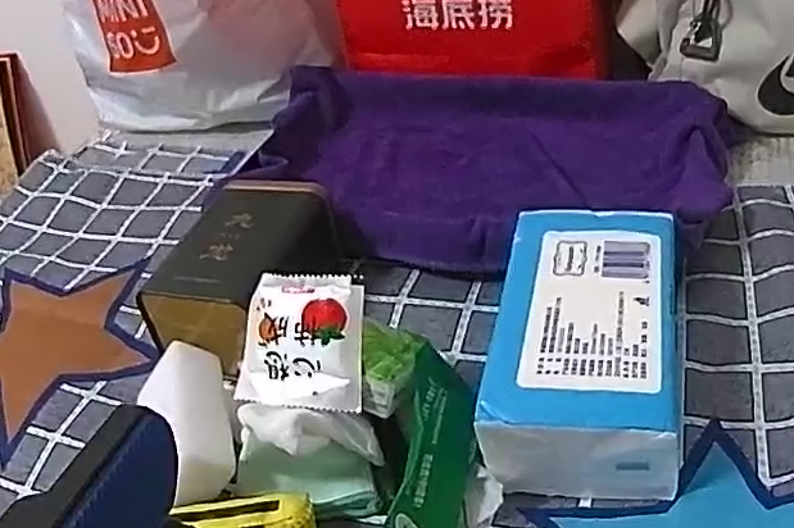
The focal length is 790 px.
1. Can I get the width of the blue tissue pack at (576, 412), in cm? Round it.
9 centimetres
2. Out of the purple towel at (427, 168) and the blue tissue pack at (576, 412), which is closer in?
the blue tissue pack
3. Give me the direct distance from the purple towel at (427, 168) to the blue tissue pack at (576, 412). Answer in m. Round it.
0.31 metres
